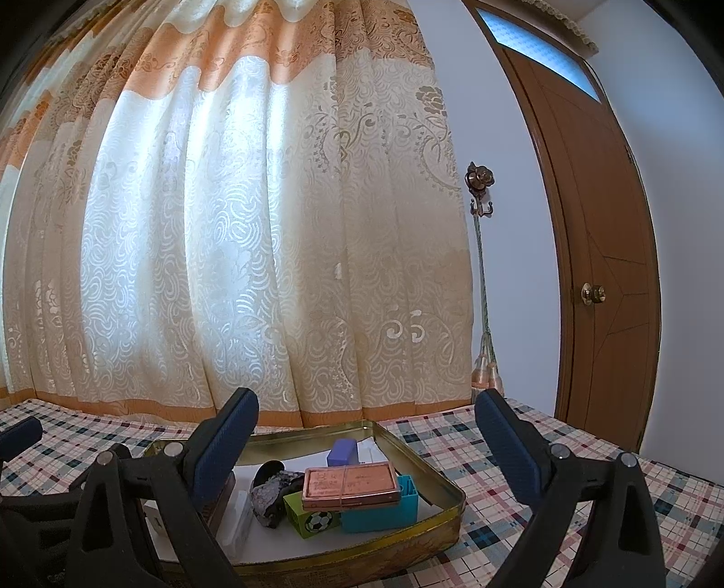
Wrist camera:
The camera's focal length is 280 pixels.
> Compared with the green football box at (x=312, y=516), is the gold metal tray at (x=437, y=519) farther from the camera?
Nope.
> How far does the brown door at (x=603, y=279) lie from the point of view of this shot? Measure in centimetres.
54.8 centimeters.
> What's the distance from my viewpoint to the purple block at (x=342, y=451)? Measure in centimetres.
22.3 centimeters.
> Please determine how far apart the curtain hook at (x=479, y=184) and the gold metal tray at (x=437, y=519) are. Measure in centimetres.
59.8 centimeters.
